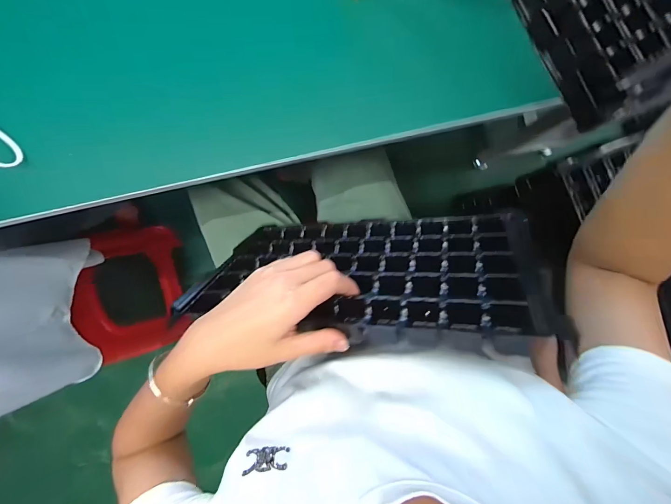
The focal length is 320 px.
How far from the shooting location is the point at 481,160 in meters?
1.12

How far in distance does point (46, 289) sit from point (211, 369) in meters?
0.50

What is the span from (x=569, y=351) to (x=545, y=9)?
0.41m

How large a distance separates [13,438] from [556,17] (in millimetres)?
1775

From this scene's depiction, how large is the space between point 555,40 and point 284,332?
47.1cm

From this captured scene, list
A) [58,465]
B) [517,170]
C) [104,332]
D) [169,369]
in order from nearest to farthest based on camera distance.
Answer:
[169,369], [104,332], [517,170], [58,465]

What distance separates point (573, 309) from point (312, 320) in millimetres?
273

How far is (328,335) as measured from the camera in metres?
0.28

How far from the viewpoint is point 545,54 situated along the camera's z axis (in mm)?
411

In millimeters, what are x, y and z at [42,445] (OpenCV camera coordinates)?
(-1065, 704, 1166)

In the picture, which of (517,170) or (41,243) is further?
(517,170)

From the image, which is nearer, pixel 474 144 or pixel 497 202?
pixel 497 202

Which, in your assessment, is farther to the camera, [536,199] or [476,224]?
[536,199]

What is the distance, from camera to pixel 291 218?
62.7 cm

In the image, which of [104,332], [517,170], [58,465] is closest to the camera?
[104,332]

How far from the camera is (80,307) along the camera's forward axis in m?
0.68

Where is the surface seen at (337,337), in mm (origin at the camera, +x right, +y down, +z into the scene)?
(2, 75, 281)

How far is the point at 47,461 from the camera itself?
122.6 cm

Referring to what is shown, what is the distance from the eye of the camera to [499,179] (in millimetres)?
1120

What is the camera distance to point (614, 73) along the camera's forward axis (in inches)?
14.64

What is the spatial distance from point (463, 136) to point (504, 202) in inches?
21.36

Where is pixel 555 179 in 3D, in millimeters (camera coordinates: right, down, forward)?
(372, -122, 543)

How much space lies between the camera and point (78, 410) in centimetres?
122.6
